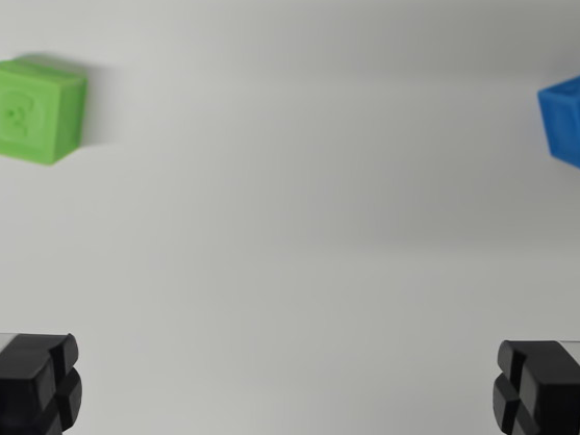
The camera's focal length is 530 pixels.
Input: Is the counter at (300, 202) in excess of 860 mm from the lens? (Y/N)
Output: N
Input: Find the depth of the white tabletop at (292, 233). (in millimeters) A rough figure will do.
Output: 431
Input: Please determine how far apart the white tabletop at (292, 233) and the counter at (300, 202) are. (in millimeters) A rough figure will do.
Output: 28
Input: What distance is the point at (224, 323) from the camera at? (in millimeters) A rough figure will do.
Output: 456
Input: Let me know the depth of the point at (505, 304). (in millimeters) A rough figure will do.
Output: 458
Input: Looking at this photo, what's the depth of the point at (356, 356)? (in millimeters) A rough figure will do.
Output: 471
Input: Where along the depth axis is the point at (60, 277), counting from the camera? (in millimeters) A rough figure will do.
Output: 438
